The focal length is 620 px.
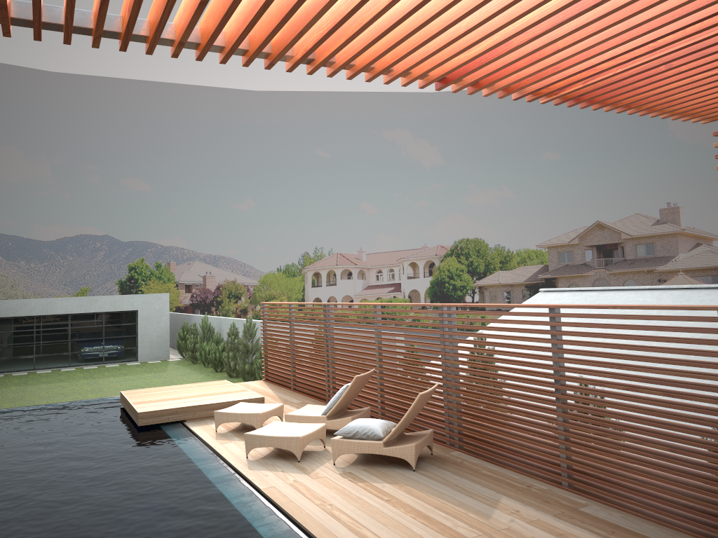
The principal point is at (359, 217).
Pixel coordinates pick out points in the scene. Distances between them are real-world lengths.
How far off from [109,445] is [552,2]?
327 inches

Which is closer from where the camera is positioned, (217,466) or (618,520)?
(618,520)

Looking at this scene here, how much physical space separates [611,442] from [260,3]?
4.91m

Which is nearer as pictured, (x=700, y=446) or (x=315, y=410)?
(x=700, y=446)

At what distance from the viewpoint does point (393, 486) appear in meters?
6.18

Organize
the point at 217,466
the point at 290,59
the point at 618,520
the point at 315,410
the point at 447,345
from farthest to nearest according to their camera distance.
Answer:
the point at 315,410 → the point at 447,345 → the point at 217,466 → the point at 618,520 → the point at 290,59

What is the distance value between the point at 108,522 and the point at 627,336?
4.85 meters

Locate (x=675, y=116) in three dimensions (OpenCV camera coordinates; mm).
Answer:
(2236, -710, 4376)

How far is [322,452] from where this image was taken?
7.60 meters

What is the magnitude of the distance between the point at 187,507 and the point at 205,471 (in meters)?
1.17

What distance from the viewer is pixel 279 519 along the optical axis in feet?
17.9

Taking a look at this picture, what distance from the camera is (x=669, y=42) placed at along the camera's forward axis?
293 cm

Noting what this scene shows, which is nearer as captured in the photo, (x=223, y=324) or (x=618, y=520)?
(x=618, y=520)

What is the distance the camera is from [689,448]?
4847 mm

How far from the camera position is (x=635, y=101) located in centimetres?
389

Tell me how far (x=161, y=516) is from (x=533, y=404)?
377cm

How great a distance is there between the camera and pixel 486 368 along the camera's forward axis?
22.7 feet

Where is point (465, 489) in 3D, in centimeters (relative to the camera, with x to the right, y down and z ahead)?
(104, 264, 600)

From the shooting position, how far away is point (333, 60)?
10.1 ft

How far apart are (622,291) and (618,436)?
11234mm

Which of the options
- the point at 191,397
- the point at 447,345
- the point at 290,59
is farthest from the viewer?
the point at 191,397

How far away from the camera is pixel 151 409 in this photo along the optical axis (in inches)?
379

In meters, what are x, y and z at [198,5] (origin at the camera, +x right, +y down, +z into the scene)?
(-0.60, -0.80, 2.34)
